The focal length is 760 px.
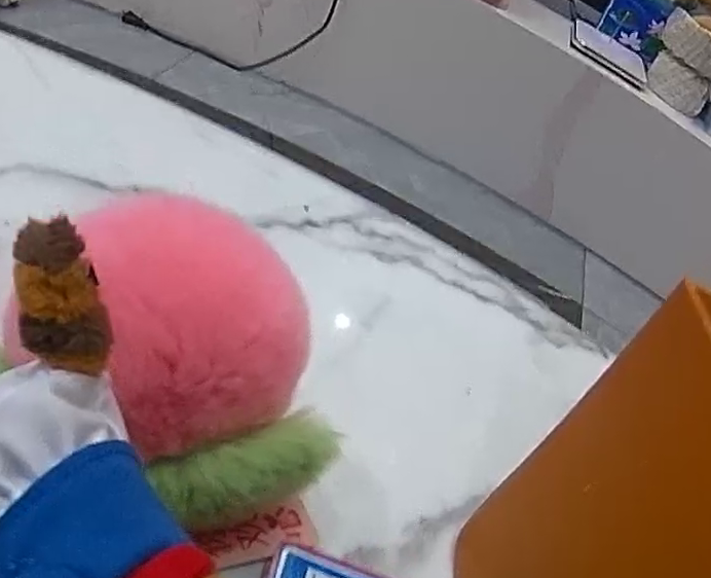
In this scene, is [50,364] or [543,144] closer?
[50,364]

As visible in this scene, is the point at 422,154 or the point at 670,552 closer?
the point at 670,552

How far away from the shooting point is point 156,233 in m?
0.187

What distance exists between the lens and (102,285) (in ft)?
0.576

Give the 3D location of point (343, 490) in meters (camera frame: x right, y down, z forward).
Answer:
(-0.003, 0.063, 0.238)

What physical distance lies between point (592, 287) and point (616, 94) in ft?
1.091

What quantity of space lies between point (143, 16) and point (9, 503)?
1421 mm

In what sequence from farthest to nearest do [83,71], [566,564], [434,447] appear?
[83,71], [434,447], [566,564]

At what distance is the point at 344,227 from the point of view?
347 mm

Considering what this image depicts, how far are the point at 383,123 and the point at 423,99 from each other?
0.091 m

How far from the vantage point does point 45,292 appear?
0.391 ft

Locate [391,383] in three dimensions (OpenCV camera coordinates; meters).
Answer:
(0.014, 0.034, 0.284)

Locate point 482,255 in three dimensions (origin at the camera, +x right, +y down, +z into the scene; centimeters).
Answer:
(20.1, -5.6, 121.0)

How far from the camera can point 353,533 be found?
22.8cm

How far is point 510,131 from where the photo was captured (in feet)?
4.338

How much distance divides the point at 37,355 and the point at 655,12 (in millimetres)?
1476

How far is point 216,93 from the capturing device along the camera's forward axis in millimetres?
1275

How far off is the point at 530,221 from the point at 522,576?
3.999 feet

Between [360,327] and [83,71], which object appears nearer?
[360,327]

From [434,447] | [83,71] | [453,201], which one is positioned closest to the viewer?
[434,447]

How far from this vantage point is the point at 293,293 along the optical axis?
19.7 cm

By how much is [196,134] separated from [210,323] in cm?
20.4

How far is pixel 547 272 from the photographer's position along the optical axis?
49.72 inches
